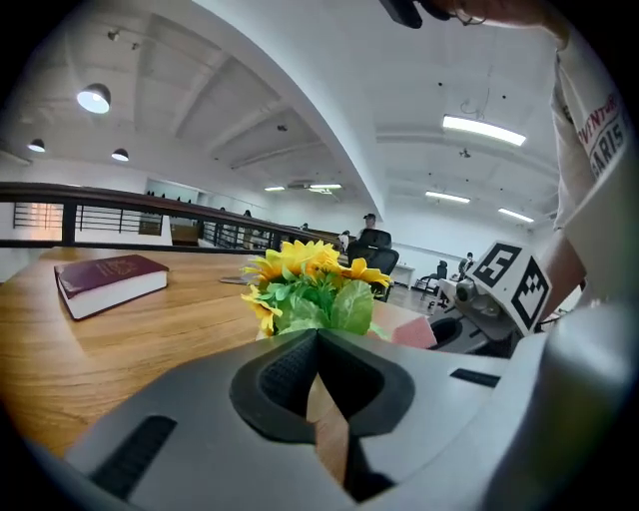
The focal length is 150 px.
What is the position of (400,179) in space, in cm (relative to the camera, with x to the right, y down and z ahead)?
(248.6, -226.0, 385.9)

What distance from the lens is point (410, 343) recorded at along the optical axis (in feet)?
0.45

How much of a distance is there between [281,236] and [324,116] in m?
1.29

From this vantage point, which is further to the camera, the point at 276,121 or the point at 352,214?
the point at 352,214

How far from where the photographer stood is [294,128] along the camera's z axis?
2.74 m

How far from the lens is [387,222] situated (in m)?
4.93

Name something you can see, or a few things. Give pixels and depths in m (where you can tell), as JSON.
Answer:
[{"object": "leaves", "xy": [319, 303], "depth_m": 0.128}, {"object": "dark red book", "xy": [107, 281]}]

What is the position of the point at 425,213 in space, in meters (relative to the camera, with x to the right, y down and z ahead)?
(3.685, -1.431, 4.367)

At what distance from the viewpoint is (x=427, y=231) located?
171.97 inches

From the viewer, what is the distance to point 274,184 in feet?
18.04

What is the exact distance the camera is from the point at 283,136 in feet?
10.00

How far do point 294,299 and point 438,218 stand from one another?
19.334ft

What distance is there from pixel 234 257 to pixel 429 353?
0.81m

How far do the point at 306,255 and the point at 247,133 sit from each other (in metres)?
4.57

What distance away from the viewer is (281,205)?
221.25 inches

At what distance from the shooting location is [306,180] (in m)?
5.19

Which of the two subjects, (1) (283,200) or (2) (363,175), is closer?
(2) (363,175)

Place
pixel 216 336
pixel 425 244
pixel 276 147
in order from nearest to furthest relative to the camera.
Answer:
pixel 216 336
pixel 276 147
pixel 425 244
